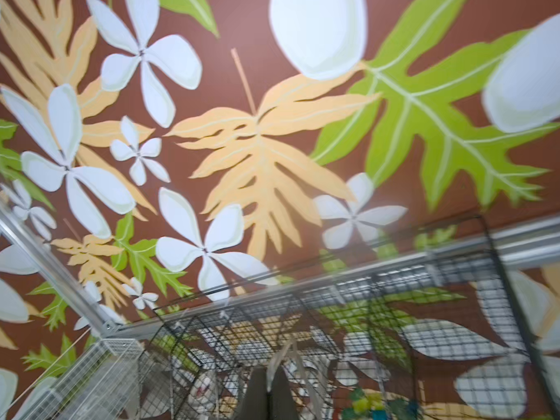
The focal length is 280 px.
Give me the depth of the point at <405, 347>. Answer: It's roughly 0.412 meters from the lens.
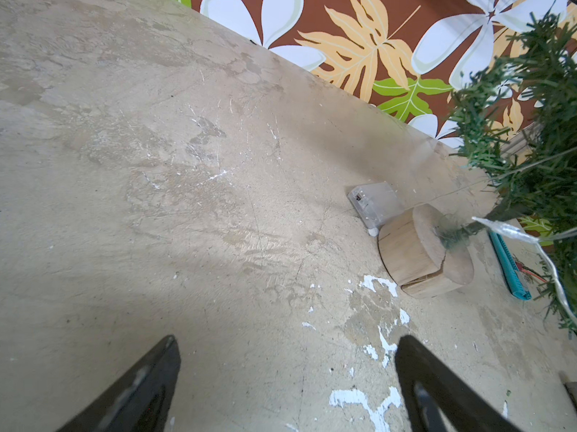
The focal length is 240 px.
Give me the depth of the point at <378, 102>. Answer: It's roughly 0.551 meters from the lens.
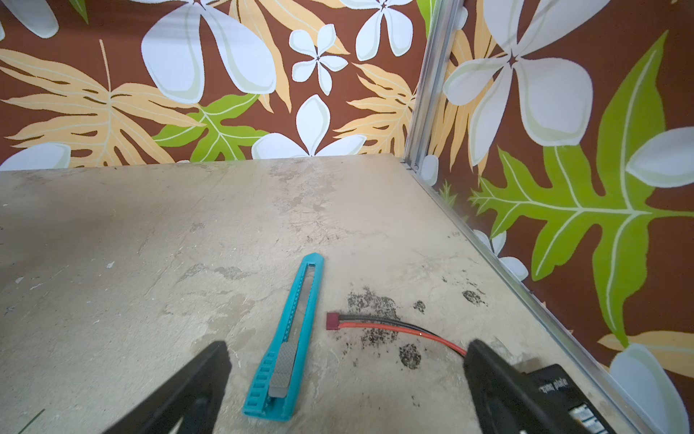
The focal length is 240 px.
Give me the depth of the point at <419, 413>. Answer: It's roughly 0.174 meters from the lens.
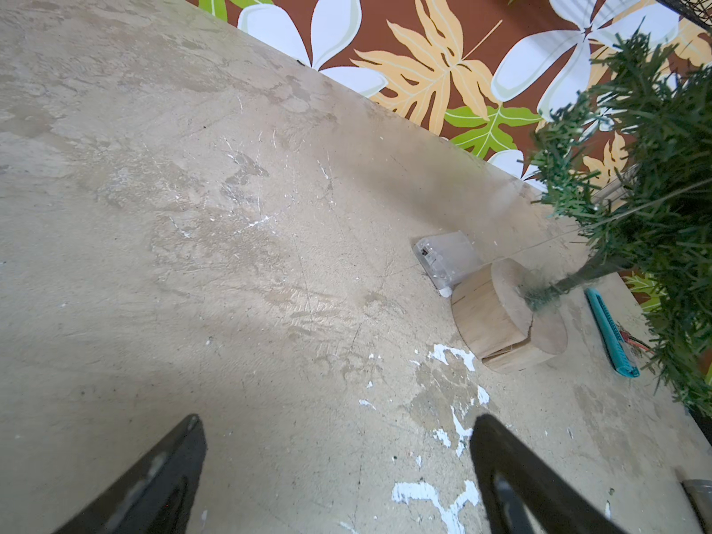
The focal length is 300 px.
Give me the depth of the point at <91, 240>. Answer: It's roughly 0.165 meters from the lens.
